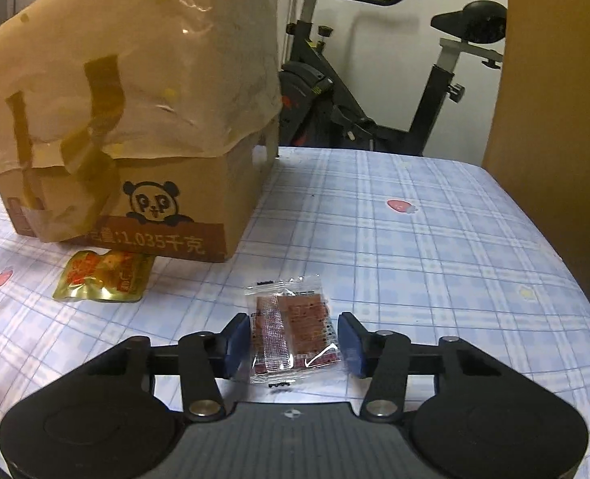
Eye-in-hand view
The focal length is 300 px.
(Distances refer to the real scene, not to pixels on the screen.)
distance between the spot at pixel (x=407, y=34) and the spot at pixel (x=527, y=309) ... 110.7 cm
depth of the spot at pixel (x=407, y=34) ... 87.4 cm
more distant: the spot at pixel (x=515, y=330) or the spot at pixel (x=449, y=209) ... The spot at pixel (x=449, y=209)
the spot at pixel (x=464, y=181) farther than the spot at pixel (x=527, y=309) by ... 17.1 cm
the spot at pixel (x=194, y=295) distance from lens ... 18.7 cm
